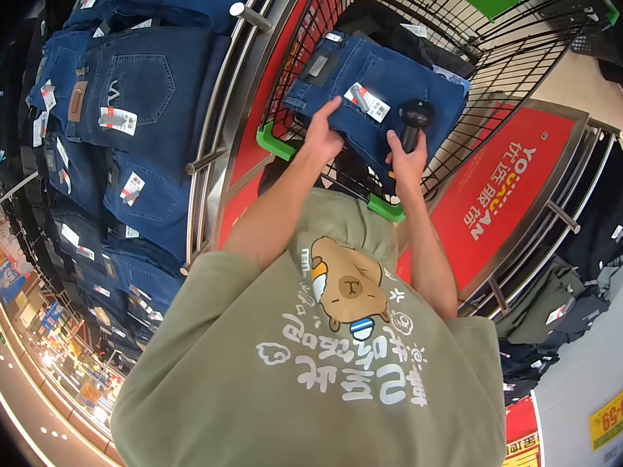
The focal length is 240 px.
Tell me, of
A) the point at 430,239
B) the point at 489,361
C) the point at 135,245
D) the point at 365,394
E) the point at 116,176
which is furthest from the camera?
the point at 135,245

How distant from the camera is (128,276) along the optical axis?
1.952 feet

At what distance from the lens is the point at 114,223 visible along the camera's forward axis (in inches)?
22.14

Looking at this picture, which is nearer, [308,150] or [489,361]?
[489,361]

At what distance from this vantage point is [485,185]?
2.332 ft

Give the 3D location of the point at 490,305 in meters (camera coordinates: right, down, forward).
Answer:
(0.509, 0.209, 0.525)

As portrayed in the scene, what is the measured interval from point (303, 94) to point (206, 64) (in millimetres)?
192

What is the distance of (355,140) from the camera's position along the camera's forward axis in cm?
41.5

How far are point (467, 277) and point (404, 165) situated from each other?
0.532m

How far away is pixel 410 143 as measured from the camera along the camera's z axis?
381 mm

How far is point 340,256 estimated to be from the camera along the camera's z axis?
323mm

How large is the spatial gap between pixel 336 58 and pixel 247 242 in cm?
39.3

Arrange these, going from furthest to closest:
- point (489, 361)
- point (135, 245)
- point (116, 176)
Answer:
point (135, 245) > point (116, 176) > point (489, 361)

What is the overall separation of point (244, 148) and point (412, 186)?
541mm

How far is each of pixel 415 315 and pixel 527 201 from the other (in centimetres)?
58.2

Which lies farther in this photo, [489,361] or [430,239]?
[430,239]

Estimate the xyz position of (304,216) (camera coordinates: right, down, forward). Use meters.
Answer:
(-0.013, -0.031, 0.436)

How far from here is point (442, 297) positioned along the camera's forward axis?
1.092ft

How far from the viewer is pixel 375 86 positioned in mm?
406

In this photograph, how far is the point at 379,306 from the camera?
0.247 meters

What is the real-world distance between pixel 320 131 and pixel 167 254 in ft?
1.751

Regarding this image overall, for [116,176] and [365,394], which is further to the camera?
[116,176]

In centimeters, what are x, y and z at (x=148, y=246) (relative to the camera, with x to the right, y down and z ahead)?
(-48.3, 3.9, 59.0)
